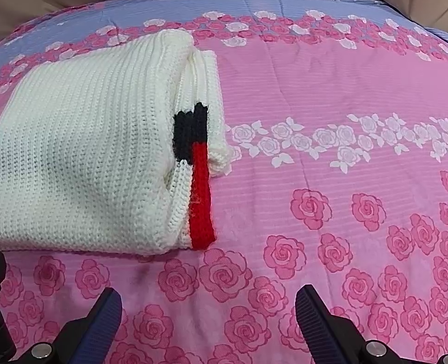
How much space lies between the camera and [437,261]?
205 mm

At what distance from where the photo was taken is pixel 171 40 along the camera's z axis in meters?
0.261

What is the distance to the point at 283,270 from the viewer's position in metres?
0.206

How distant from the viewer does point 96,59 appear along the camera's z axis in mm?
270

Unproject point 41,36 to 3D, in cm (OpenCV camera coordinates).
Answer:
(-38.3, -33.2, 47.1)

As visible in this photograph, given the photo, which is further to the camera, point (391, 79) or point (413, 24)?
point (413, 24)

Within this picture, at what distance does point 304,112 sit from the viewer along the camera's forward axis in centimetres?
30.3

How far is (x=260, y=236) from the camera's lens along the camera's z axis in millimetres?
222

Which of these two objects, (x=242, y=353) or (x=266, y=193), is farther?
(x=266, y=193)

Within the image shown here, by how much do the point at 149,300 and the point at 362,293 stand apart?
6.48 inches

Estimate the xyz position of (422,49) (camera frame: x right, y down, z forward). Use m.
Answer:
(0.417, -0.294, 0.448)

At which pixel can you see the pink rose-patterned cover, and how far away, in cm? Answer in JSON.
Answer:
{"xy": [370, 195], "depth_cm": 24.5}

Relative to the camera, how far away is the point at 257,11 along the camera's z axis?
0.466 m

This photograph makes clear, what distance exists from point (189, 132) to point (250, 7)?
398mm

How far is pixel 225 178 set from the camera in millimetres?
252

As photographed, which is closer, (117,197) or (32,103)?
(117,197)

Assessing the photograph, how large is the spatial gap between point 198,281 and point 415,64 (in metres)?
0.517

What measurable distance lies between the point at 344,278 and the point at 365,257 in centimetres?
2.9
